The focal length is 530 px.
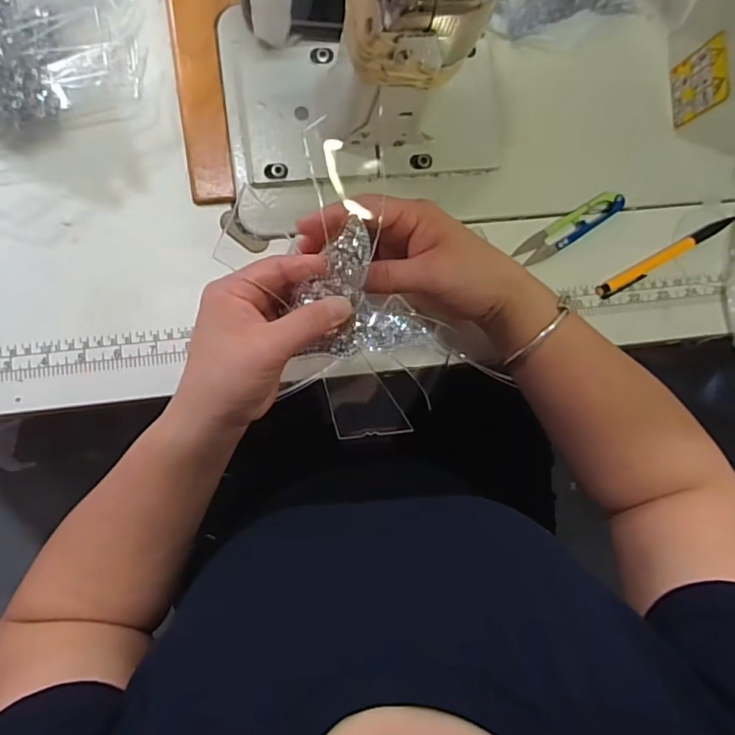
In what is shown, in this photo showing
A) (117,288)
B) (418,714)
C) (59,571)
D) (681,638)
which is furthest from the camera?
(117,288)

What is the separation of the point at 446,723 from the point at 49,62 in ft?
1.62

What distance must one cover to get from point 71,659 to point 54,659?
0.01 m

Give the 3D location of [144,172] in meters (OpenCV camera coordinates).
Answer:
(-0.171, -0.150, 0.411)

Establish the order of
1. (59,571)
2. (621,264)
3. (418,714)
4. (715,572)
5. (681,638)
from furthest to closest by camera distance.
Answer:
(621,264)
(59,571)
(715,572)
(681,638)
(418,714)

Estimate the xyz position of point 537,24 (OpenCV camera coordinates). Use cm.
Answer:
(13.5, -27.3, 42.4)

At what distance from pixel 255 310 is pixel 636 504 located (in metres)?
0.28

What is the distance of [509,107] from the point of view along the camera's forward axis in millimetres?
431

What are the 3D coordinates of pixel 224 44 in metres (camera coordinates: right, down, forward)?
(-0.110, -0.249, 0.413)

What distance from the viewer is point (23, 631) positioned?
32.0cm

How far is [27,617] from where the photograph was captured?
326mm

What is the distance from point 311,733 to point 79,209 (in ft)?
1.25

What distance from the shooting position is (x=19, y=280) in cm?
39.5

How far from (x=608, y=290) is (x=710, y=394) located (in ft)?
0.80

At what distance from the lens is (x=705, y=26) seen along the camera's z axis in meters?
0.41

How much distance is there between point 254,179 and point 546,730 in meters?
0.38

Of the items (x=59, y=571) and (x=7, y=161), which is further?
(x=7, y=161)

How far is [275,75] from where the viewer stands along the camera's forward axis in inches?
16.03

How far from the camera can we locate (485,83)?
42.9 centimetres

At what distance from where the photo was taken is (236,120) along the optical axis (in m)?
0.41

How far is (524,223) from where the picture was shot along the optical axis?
44.0cm

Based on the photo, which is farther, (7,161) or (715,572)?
(7,161)

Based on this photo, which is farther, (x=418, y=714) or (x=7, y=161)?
(x=7, y=161)
